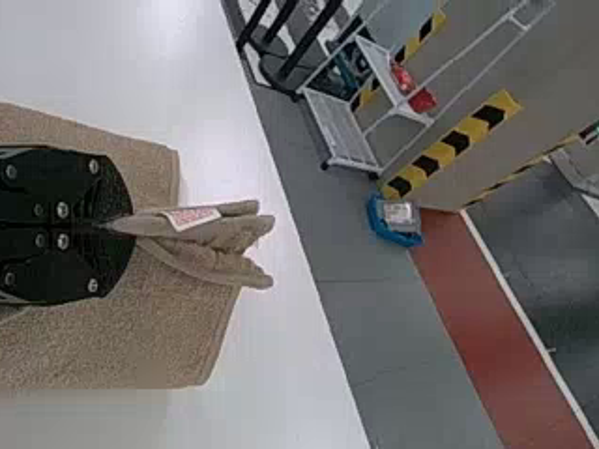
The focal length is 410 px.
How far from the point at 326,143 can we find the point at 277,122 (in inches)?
11.15

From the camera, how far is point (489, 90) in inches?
76.76

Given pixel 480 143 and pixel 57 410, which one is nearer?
pixel 57 410

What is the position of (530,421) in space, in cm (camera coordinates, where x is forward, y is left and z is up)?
(205.9, -112.4, -96.5)

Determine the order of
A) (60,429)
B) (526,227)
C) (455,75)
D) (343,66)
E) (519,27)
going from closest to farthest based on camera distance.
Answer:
(60,429) < (519,27) < (455,75) < (343,66) < (526,227)

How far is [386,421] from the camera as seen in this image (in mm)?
1502

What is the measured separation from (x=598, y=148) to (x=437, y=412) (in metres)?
5.50

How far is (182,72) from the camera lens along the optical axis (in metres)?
0.54

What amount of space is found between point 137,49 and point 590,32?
74.09 inches

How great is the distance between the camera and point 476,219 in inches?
121.01

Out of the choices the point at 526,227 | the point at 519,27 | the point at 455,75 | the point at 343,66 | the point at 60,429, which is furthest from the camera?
the point at 526,227

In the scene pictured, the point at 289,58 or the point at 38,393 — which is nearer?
the point at 38,393

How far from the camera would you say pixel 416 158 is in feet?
7.33

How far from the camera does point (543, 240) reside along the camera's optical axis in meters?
3.73

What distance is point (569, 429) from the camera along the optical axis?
88.18 inches

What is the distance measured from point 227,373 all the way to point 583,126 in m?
2.60

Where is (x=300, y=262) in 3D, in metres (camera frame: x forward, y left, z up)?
(0.477, 0.000, -0.045)

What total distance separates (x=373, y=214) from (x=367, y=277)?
39.8cm

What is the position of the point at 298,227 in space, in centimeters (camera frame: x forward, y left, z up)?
(179.4, 0.7, -1.2)

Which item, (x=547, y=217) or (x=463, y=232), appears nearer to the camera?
(x=463, y=232)

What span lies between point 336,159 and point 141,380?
6.336 ft

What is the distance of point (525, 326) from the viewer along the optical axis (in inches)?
102.10

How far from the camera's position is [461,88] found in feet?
6.59
